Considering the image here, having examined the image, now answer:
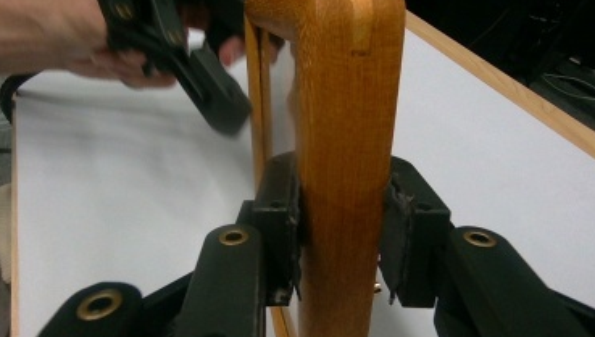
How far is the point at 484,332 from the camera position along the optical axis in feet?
0.176

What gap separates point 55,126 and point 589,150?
55.9cm

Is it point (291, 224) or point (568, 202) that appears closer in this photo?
point (291, 224)

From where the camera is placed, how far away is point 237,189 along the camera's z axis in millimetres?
286

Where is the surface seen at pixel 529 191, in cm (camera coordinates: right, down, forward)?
(21.3, 2.1, 31.7)

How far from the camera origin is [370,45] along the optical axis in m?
0.069

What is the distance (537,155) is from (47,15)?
0.433 meters

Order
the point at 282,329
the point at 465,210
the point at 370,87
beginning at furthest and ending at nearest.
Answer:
the point at 465,210 → the point at 282,329 → the point at 370,87

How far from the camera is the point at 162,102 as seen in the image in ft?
1.163

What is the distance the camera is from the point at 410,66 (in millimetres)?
456

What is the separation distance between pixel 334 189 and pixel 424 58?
45.3 cm

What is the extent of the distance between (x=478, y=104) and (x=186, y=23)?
0.342 m

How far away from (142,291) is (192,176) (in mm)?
99

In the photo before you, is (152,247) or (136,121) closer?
(152,247)

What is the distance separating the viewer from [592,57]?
1.697 meters

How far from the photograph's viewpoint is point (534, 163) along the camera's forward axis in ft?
1.128

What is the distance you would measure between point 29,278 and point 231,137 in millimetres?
179

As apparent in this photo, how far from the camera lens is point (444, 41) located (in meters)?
0.550

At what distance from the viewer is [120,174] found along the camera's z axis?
0.284 m

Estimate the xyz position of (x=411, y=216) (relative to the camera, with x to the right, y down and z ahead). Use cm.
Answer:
(2.4, 1.0, 7.4)

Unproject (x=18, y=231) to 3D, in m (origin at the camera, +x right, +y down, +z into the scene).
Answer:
(-0.192, 0.043, 0.241)

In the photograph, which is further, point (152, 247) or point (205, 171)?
point (205, 171)

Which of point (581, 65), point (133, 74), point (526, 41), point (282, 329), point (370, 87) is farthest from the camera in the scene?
point (581, 65)
